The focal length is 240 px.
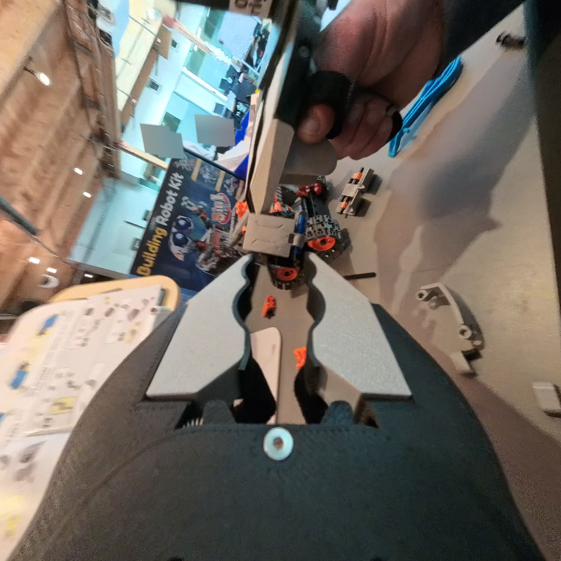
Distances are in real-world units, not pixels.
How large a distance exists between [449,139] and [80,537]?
12.60 inches

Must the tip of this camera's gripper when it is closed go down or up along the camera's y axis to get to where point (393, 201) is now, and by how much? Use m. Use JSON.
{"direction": "up", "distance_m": 0.071}

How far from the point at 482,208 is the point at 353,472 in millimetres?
219

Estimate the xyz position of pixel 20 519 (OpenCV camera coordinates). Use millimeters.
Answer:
(-236, 217, 213)

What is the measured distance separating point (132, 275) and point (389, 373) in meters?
0.437

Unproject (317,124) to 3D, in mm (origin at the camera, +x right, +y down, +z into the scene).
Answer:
(24, -100, 150)

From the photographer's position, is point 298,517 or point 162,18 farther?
point 162,18

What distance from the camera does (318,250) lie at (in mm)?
336

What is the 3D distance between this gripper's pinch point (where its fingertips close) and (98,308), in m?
0.340

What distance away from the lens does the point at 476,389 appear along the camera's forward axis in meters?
0.154

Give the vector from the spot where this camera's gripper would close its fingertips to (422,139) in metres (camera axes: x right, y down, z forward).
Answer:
(0.151, -0.134, 0.098)

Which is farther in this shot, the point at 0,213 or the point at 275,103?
the point at 0,213

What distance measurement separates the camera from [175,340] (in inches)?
3.05

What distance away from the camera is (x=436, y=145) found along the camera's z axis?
234 mm

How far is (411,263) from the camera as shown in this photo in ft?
0.719

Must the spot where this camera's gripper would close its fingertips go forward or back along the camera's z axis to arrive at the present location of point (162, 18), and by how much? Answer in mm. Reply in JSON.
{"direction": "forward", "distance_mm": 4623}

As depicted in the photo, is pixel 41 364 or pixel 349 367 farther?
pixel 41 364

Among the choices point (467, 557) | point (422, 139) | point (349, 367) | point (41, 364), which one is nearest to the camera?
point (467, 557)

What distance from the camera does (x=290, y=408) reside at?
295 millimetres

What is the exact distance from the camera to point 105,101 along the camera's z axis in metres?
4.393

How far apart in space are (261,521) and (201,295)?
0.074 meters

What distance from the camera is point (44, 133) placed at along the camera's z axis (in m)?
3.571

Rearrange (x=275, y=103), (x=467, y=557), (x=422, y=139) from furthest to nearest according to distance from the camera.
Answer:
(x=422, y=139)
(x=275, y=103)
(x=467, y=557)

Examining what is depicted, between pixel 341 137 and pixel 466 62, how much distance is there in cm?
17.6

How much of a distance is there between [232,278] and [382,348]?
6.8 cm

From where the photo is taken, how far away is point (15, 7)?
2585 mm

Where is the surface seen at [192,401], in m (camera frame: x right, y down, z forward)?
(-0.023, 0.032, 0.062)
